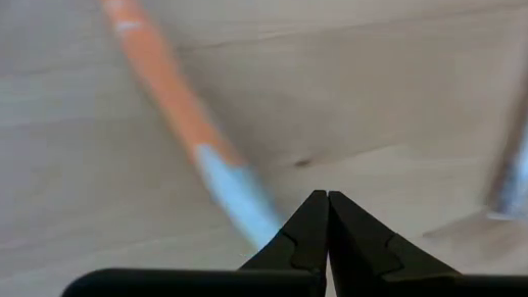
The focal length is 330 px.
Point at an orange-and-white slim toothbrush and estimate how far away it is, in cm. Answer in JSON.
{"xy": [174, 104], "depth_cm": 10.5}
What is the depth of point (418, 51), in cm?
13.1
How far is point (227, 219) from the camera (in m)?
0.12
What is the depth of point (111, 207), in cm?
10.6
